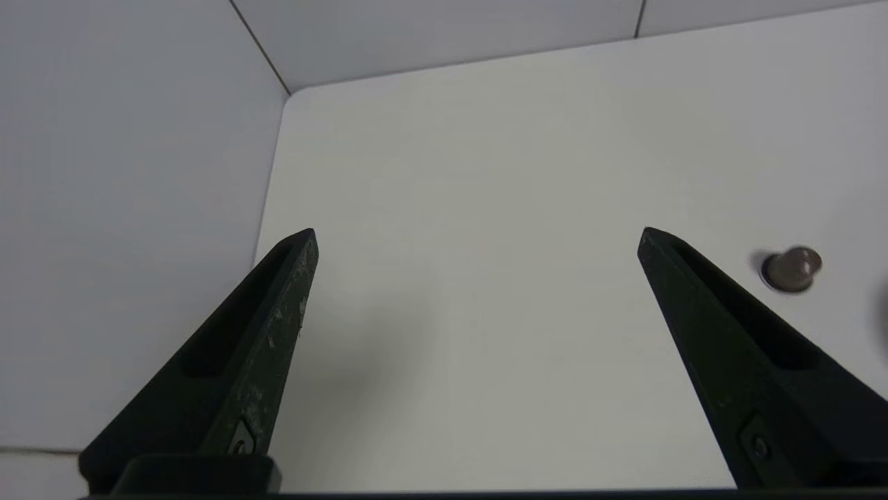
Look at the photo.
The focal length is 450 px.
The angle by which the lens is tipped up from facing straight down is 28°.
